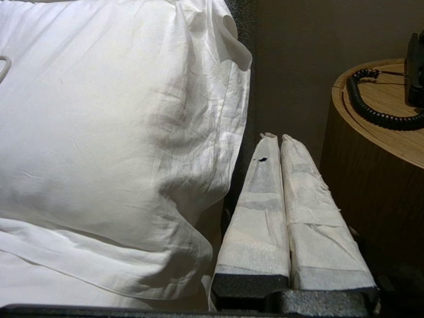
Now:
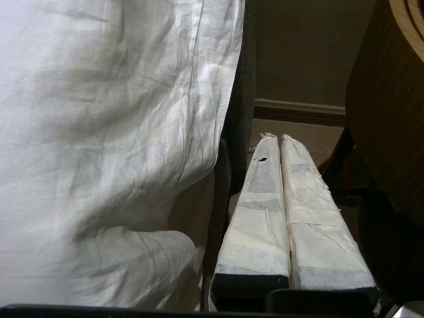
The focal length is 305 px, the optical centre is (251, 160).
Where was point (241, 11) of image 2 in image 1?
[246, 104]
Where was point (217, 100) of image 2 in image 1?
[230, 152]
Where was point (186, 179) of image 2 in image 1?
[211, 191]
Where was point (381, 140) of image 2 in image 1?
[343, 187]
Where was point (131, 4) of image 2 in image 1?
[190, 94]
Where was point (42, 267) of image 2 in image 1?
[140, 203]
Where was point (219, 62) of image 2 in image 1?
[232, 131]
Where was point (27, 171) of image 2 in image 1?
[140, 155]
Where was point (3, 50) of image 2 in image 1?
[137, 105]
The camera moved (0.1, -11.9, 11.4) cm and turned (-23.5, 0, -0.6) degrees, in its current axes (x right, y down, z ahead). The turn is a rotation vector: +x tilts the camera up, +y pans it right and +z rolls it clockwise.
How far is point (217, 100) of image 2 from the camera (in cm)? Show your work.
Same point in image 1: (230, 152)
Lens distortion: small
Corrected for the turn = (230, 152) rotated by (23.5, 0, 0.6) degrees = (229, 18)
Parallax in y = 18 - 100 = -82 px
Pixels from centre = 18 - 160 = -142 px
Depth = (focal length * move down - pixels from centre * move ahead) / parallax = (305 * (-11.9) - (-142) * 11.4) / (-82) = (-3629.5 - (-1618.8)) / (-82) = -2010.7 / (-82) = 24.5 cm
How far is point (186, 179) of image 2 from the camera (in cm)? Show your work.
Same point in image 1: (211, 191)
Lens distortion: small
Corrected for the turn = (211, 191) rotated by (23.5, 0, 0.6) degrees = (210, 62)
Parallax in y = 62 - 179 = -117 px
Pixels from centre = 62 - 160 = -98 px
Depth = (focal length * move down - pixels from centre * move ahead) / parallax = (305 * (-11.9) - (-98) * 11.4) / (-117) = (-3629.5 - (-1117.2)) / (-117) = -2512.3 / (-117) = 21.5 cm
